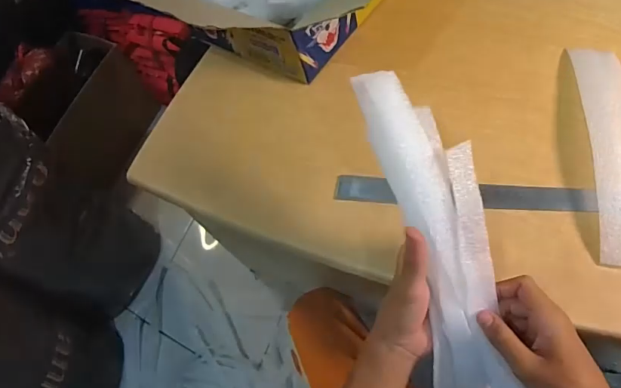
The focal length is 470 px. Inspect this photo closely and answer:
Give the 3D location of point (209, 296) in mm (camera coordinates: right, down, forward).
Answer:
(-321, 312, 1395)

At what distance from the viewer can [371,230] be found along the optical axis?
18.54 inches

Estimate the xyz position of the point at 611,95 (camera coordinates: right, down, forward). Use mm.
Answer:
(335, -108, 436)

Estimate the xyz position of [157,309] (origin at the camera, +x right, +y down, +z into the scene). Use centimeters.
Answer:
(-50.1, 36.5, 140.0)

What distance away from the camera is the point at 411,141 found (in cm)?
34.2

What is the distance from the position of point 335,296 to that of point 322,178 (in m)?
0.288

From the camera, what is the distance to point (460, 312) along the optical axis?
35.4cm

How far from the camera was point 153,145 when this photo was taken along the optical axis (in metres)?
0.599

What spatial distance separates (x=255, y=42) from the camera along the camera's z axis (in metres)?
0.577

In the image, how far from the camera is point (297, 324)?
0.734 metres

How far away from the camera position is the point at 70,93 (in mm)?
1466

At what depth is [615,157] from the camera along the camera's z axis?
39.8 cm

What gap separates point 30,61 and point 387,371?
1.555 m

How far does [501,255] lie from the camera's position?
0.417 m
